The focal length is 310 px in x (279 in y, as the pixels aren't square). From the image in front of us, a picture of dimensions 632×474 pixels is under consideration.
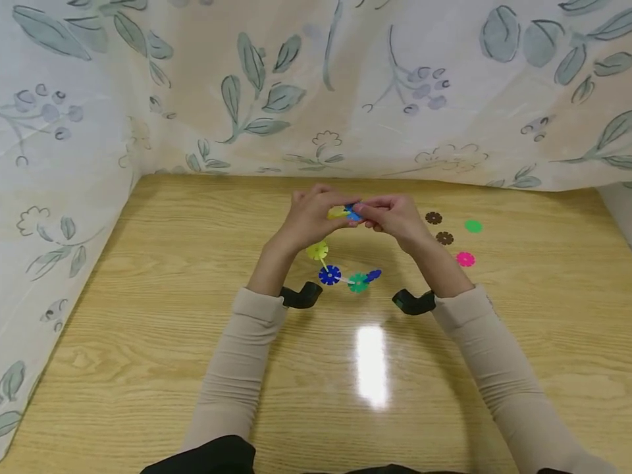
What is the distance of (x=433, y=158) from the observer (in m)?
0.531

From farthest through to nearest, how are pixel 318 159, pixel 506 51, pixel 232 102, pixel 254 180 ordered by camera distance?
pixel 254 180
pixel 318 159
pixel 232 102
pixel 506 51

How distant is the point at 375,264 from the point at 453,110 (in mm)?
303

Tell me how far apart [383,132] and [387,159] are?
0.067 m

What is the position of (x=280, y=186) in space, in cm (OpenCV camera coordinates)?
(-7.8, -12.5, 70.2)

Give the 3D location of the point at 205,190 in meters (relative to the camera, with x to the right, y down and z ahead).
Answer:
(-0.238, -0.112, 0.690)

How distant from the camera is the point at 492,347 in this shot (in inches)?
13.58

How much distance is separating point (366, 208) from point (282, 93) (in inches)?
8.49

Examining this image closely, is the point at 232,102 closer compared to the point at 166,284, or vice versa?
the point at 232,102

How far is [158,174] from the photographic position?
2.376 feet

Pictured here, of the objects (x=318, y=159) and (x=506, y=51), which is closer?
(x=506, y=51)

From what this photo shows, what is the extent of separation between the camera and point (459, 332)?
363 millimetres

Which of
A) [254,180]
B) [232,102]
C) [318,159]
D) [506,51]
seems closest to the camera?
[506,51]

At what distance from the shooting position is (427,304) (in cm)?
41.6

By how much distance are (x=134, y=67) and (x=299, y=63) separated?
0.268 metres

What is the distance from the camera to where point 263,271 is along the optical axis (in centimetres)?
38.2

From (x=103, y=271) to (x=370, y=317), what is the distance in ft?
1.593

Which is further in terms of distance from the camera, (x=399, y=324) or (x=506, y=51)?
(x=399, y=324)

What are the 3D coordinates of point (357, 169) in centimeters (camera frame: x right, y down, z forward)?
(8.0, -14.2, 58.5)

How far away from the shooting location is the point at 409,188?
0.668 metres

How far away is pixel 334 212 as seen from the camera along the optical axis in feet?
1.480

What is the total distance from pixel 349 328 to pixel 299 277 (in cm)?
12.9

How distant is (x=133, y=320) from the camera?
1.747 ft
